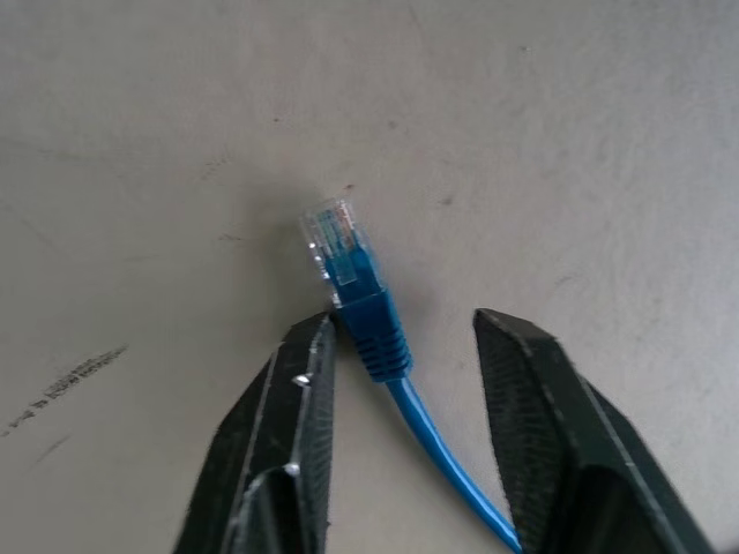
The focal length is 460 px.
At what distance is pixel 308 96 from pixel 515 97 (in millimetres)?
47

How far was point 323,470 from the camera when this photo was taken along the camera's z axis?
3.02 inches

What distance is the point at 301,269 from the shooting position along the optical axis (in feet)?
0.329

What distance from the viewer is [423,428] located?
0.111 meters

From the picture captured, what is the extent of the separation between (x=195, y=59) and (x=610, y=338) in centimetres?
12.1

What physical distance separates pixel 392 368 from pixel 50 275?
0.238 ft

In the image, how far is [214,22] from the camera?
8.7 centimetres

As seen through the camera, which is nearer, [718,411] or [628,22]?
[628,22]

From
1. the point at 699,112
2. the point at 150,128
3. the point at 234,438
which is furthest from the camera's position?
the point at 699,112

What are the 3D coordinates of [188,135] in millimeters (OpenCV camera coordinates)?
(-35, -28, 90)

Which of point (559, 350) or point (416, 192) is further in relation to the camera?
point (416, 192)

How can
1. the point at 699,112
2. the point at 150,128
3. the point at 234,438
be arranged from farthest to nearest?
the point at 699,112 → the point at 150,128 → the point at 234,438

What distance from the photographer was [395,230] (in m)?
0.103

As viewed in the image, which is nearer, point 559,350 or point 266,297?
point 559,350

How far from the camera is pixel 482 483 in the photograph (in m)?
0.122

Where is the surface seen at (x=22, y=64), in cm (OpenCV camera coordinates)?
(-6.1, -3.8, 8.1)

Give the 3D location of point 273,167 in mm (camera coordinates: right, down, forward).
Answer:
(-19, -23, 95)

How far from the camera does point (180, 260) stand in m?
0.094

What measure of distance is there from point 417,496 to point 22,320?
9.9 centimetres

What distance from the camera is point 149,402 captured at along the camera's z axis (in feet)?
0.325

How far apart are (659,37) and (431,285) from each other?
0.270 feet

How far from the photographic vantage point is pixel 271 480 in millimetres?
60
